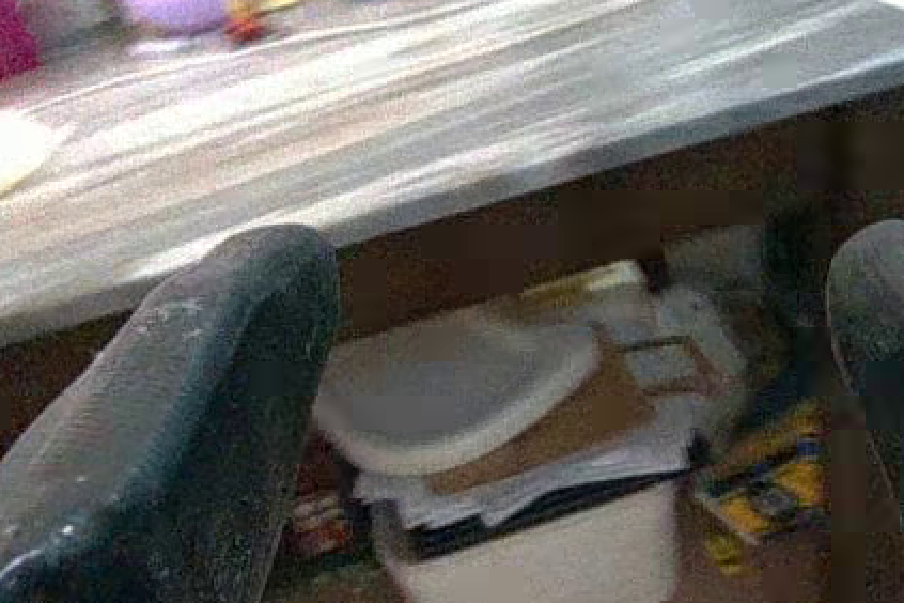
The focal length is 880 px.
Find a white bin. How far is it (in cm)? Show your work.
Pixel: (507, 597)
Endpoints: (403, 592), (678, 563)
Span in pixels = sqrt((678 - 403)^2 + (592 - 563)^2) = 277 px
Real span ≈ 29.8 cm
Depth = focal length * real span / span in pixels = 880 * 29.8 / 277 = 94.7 cm
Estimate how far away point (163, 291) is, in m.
0.080
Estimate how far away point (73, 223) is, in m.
0.487
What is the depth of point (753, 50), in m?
0.503
